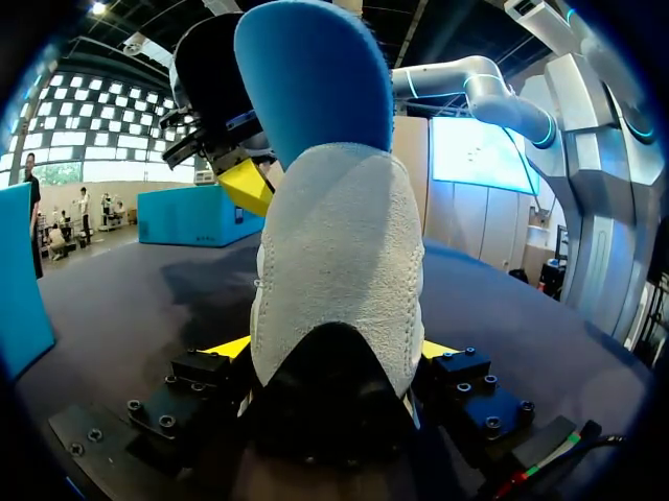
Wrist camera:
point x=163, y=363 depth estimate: 10.7 centimetres
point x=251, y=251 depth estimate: 44.9 centimetres
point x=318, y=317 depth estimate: 7.5 centimetres
